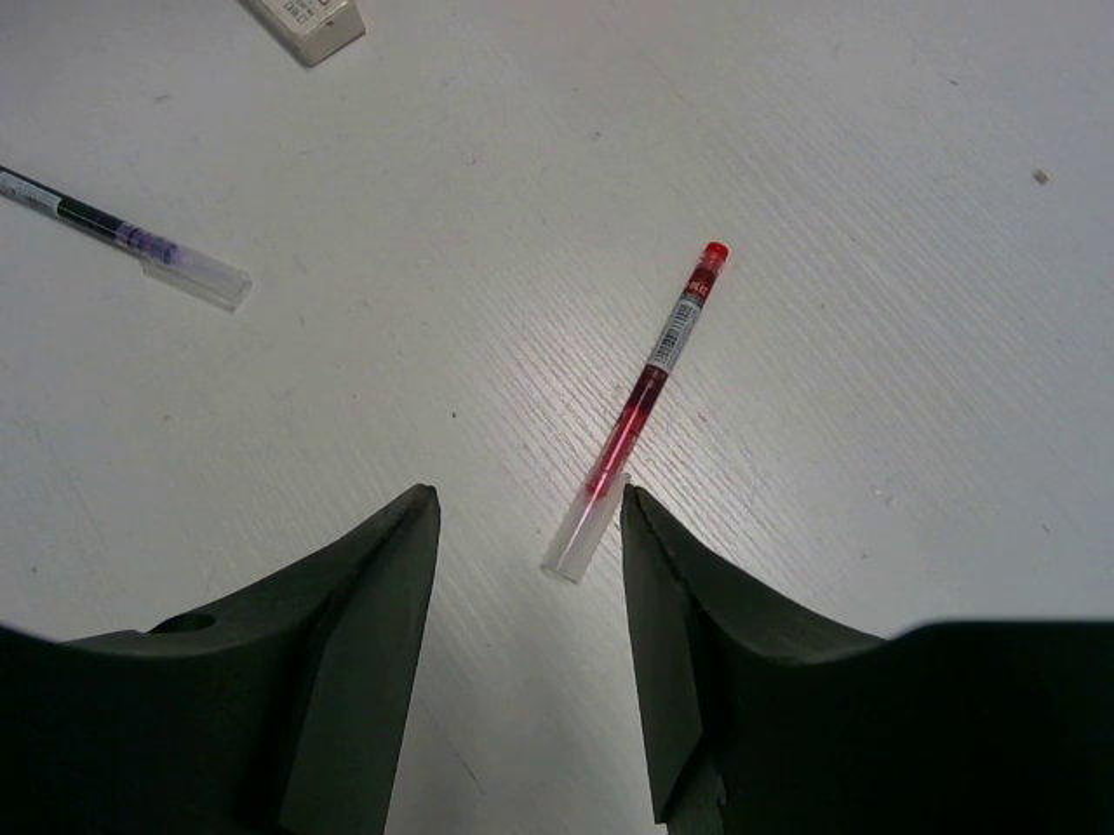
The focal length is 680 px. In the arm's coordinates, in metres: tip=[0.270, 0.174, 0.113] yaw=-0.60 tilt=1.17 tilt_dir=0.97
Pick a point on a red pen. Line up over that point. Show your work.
Red pen: pixel (578, 538)
Going straight down, the gripper lands at: (537, 550)
Error right in the image ≈ 0.015 m
Error up in the image ≈ 0.004 m
Image right, in the arm's axes = (cos(yaw), sin(yaw)) = (cos(-0.60), sin(-0.60)) = (0.825, -0.565)
Image up, in the arm's axes = (-sin(yaw), cos(yaw)) = (0.565, 0.825)
Move = error right × image right + error up × image up = 0.015 × (0.825, -0.565) + 0.004 × (0.565, 0.825) = (0.015, -0.005) m
Goal = tip + move = (0.270, 0.174) + (0.015, -0.005) = (0.285, 0.169) m
Distance to move = √(0.015² + (-0.005)²) = 0.016 m
Lined up before the move (within 0.02 m)? 0.016 < 0.02, so yes
